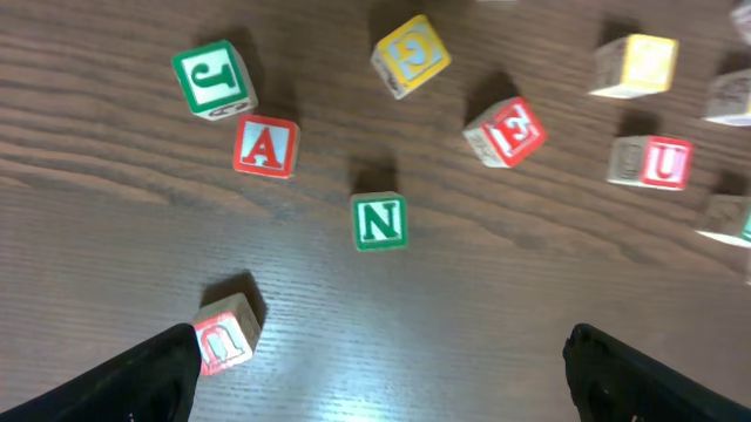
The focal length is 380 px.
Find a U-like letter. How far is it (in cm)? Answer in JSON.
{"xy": [227, 338], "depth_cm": 20.9}
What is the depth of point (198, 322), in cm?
20.7
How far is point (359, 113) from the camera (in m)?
0.232
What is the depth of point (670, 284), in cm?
27.8
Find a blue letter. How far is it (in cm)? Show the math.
Position in the image: (411, 55)
Edge pixels: (380, 76), (438, 36)
Size in pixels = sqrt((438 - 380)^2 + (76 - 36)^2) = 70 px
Real size: about 3.8 cm
Distance = focal length * real size / size in pixels = 380 * 3.8 / 70 = 20.6 cm
